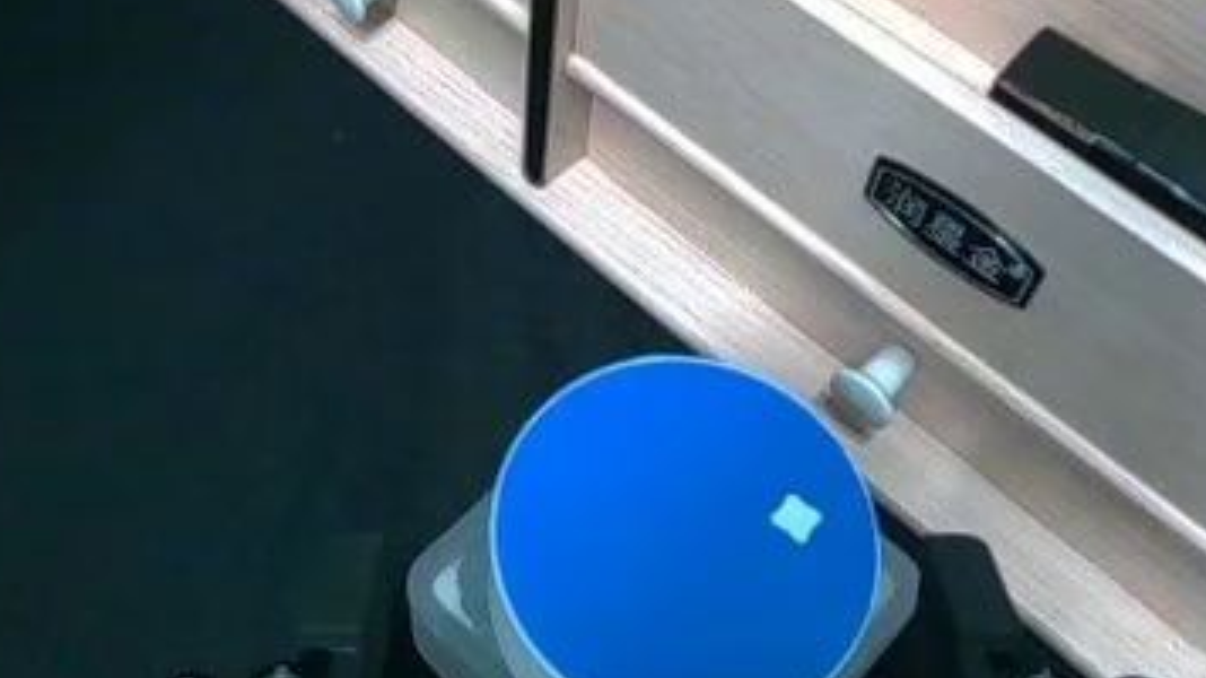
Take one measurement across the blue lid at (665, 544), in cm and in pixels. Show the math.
Actual span ≈ 5.3 cm
Opposite edges: (492, 544), (879, 544)
Span in the image = 879 - 492 = 387 px
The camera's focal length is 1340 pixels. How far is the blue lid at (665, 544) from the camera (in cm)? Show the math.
Depth = focal length * actual span / span in the image = 1340 * 5.3 / 387 = 18.4 cm
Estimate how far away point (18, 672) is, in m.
0.217
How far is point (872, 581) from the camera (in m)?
0.179
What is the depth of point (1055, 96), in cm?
22.4
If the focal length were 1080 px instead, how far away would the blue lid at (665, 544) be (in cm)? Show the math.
Depth = focal length * actual span / span in the image = 1080 * 5.3 / 387 = 14.8 cm
